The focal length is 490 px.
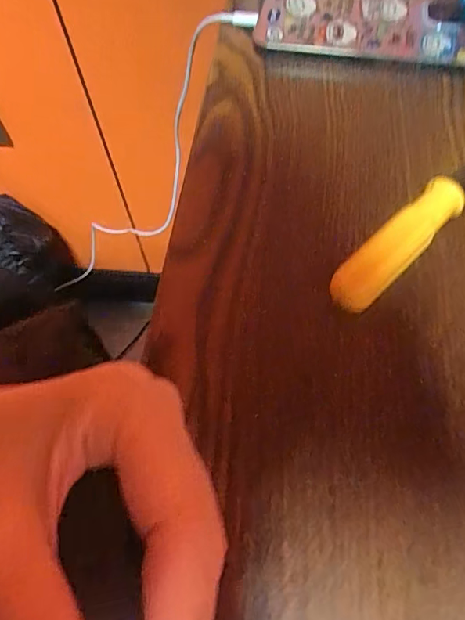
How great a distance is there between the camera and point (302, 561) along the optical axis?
17.6 centimetres

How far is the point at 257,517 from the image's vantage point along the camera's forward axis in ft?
0.600

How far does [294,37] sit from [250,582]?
0.291 meters

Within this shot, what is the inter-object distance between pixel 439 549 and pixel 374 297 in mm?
97

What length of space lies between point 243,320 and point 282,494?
2.82 inches

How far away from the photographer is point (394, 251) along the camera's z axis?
0.693ft

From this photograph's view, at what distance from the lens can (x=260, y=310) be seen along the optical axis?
21.7 centimetres

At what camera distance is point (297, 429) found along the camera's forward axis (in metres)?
0.193

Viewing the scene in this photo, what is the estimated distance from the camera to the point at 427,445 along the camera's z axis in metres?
0.190

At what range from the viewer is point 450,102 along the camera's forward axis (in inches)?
11.03

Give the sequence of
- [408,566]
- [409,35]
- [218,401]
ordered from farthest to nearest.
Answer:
[409,35] > [218,401] > [408,566]

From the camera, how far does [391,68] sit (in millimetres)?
285

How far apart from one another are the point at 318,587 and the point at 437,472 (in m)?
0.059

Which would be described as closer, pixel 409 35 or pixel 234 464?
pixel 234 464

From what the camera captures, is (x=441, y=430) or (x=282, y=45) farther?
(x=282, y=45)

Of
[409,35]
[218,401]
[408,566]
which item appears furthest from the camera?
[409,35]

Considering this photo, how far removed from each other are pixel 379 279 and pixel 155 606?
0.494 ft

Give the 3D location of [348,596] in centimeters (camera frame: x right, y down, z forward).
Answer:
(3.9, 9.5, 17.1)

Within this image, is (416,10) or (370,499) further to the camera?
(416,10)

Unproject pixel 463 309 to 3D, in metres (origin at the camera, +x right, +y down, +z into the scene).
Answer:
(0.103, 0.000, 0.217)

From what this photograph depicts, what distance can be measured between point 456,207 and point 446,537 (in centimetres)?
14.0

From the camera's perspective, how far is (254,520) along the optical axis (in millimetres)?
182

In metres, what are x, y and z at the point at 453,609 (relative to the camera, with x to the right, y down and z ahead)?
(0.073, 0.098, 0.167)
